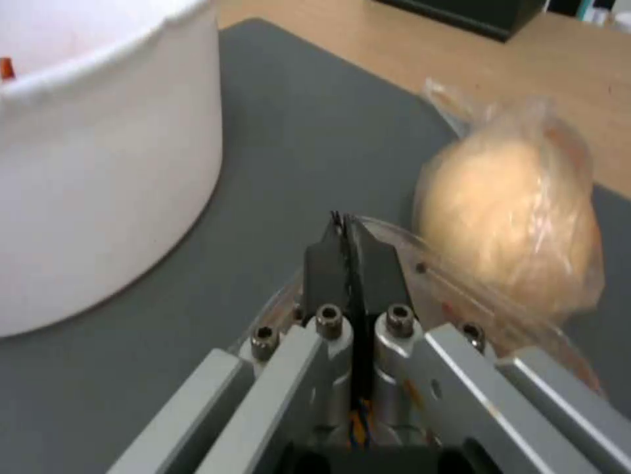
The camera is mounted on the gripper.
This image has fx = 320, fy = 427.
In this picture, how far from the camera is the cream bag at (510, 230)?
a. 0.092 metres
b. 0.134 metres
b.
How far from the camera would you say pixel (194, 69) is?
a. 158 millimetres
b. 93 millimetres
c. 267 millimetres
a.
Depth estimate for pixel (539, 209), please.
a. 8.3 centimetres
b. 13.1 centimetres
b.
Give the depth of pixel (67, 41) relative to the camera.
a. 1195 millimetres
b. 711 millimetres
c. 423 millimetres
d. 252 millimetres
d.
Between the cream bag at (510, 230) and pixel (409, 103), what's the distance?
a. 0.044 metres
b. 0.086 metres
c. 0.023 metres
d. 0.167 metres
d.
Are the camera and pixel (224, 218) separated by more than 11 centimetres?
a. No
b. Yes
b.
